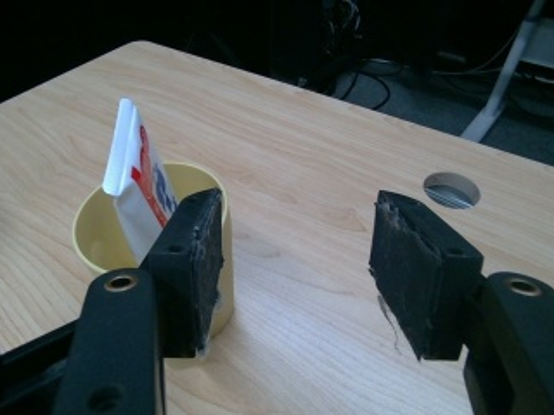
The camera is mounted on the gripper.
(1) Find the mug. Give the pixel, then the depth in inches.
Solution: x=104, y=225, 9.0 inches
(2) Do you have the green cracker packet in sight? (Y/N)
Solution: N
